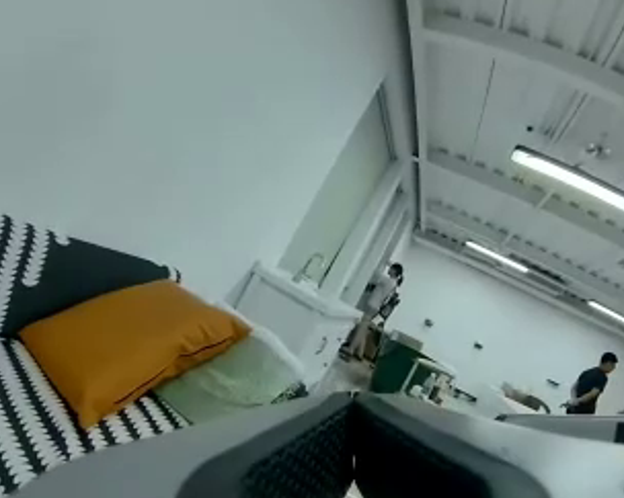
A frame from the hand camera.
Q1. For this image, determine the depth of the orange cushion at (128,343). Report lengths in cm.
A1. 66.9 cm

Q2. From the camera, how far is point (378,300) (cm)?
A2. 442.0 cm

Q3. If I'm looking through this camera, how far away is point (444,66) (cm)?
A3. 219.3 cm

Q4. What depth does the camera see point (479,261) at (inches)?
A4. 191.1 in

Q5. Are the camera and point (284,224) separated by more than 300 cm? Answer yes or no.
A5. no

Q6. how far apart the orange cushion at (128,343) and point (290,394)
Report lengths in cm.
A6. 49.8 cm

